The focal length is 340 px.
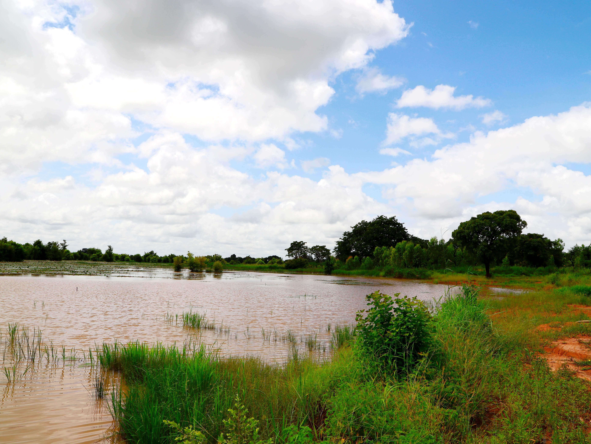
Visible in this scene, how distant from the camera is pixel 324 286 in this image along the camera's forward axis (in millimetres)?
32562

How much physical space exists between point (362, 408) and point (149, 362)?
13.5 feet

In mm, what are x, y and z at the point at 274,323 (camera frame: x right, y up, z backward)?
(-774, -3764, -12615)

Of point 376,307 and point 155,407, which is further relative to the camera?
point 376,307

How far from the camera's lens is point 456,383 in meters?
4.65

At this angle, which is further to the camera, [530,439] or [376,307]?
[376,307]

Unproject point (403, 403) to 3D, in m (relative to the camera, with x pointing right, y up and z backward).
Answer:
(1.21, -2.03, -3.81)

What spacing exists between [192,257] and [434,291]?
1680 inches

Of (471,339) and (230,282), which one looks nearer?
(471,339)

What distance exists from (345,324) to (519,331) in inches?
230

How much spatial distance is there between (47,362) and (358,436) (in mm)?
6691

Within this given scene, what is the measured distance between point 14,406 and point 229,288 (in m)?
22.0

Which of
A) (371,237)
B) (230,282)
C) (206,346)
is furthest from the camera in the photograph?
(371,237)

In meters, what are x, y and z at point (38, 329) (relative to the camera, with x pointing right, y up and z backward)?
(-7.31, -3.09, -9.67)

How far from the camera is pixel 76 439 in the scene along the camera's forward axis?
4.18 meters

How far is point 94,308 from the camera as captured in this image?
46.5 ft

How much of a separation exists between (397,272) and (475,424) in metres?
47.6

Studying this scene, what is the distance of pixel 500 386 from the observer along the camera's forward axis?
15.2 feet

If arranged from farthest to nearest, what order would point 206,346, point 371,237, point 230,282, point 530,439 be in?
1. point 371,237
2. point 230,282
3. point 206,346
4. point 530,439

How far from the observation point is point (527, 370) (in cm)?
520

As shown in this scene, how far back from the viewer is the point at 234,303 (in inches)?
713

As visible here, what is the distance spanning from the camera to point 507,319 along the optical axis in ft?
31.6

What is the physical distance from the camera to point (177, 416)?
12.8ft
